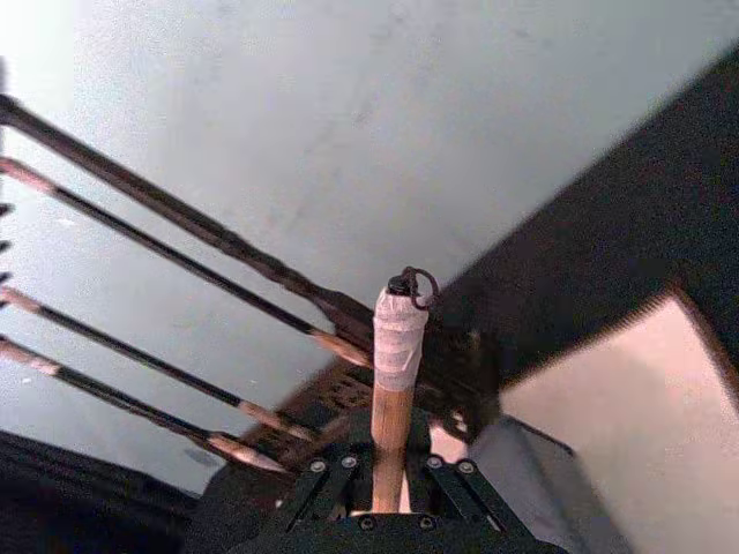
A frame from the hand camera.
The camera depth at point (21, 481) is 89.4 cm.
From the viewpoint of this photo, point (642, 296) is 25.1 cm away.
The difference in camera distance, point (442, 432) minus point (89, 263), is -18.8 cm.
